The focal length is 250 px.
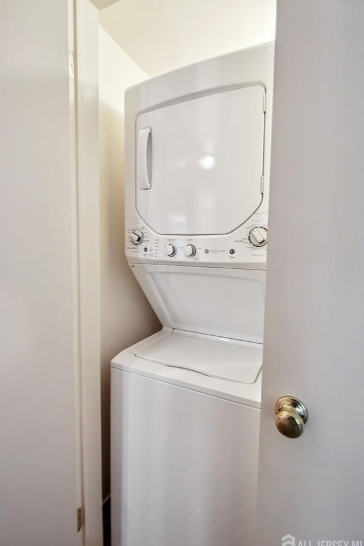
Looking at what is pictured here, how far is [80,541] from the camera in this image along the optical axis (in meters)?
1.13

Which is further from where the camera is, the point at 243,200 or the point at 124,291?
the point at 124,291

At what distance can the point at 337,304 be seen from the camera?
1.76 ft

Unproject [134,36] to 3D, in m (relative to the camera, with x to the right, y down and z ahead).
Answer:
(-0.26, -1.29, 1.33)

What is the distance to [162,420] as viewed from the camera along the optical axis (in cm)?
103

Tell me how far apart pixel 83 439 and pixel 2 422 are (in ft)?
1.62

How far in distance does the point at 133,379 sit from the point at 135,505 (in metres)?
0.58

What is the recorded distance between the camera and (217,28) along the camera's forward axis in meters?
1.29

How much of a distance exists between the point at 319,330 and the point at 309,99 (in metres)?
0.50

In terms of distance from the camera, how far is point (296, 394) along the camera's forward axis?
0.59m

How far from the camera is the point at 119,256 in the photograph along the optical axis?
147 cm

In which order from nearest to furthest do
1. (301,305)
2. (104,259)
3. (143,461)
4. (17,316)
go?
1. (301,305)
2. (17,316)
3. (143,461)
4. (104,259)

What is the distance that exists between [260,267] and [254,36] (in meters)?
1.34

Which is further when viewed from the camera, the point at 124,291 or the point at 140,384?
the point at 124,291

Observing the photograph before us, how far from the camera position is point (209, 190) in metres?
1.05

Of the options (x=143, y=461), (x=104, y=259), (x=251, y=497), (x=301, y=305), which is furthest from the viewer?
(x=104, y=259)

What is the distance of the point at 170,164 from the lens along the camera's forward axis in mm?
1129

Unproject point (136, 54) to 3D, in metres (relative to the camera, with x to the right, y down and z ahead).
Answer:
(-0.27, -1.32, 1.46)

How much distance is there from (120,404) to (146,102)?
1.39 meters

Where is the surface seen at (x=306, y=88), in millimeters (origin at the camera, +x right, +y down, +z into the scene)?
(265, -392, 519)

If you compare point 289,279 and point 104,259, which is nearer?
point 289,279

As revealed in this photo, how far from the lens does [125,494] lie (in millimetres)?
1170

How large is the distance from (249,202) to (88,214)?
0.68 metres
